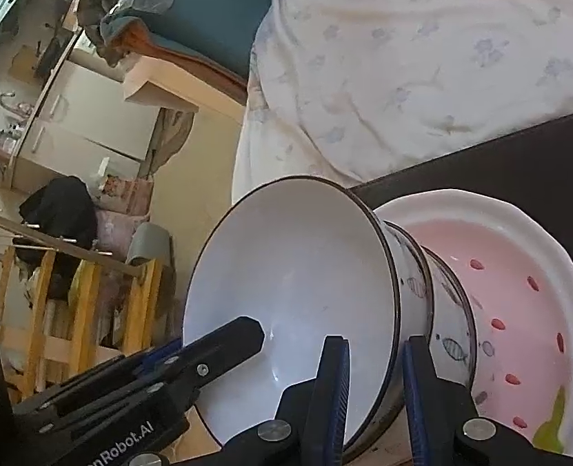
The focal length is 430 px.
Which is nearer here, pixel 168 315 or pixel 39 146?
pixel 168 315

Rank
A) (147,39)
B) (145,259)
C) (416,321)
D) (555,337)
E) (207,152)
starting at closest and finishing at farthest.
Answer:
1. (416,321)
2. (555,337)
3. (147,39)
4. (145,259)
5. (207,152)

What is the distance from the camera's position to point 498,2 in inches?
11.49

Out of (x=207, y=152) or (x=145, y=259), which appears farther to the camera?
(x=207, y=152)

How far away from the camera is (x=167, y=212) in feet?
6.878

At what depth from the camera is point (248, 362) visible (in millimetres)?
192

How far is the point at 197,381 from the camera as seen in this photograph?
0.161 m

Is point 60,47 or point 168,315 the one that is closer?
point 168,315

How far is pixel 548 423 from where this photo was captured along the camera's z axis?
15.3 cm

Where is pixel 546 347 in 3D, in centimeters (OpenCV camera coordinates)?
(12.2, 5.6, 17.0)

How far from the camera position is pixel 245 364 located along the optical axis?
0.629ft

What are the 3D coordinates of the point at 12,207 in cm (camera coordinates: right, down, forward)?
(-179.4, -16.8, 233.3)

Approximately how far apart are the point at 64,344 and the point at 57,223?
26.89 inches

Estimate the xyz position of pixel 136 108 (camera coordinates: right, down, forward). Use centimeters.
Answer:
(-102.4, -81.1, 262.2)

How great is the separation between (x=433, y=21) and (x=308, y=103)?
0.155 meters

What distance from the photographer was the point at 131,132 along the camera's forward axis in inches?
101.14

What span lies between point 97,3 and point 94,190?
1.684 m

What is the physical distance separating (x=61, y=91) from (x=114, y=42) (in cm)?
223.8

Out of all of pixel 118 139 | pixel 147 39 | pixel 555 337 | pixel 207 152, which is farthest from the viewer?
pixel 118 139

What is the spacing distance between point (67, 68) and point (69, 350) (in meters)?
1.746

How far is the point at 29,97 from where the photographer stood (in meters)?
2.460

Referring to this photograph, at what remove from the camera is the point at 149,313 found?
1.510 metres

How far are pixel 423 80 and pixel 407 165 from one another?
0.274 feet
